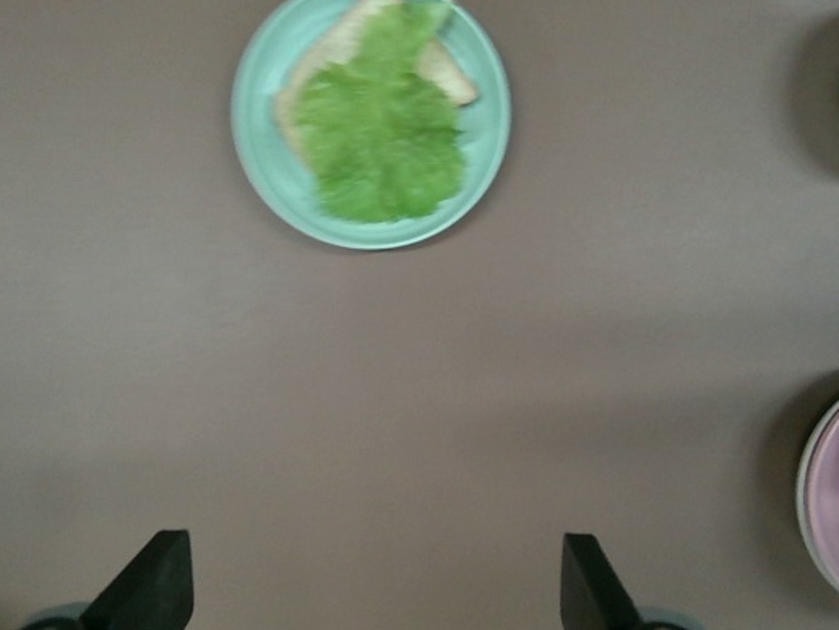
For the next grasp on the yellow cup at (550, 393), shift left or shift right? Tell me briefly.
I can't tell, because I don't see any yellow cup.
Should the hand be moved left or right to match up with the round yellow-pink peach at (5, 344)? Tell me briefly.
No round yellow-pink peach in view, so I can't say.
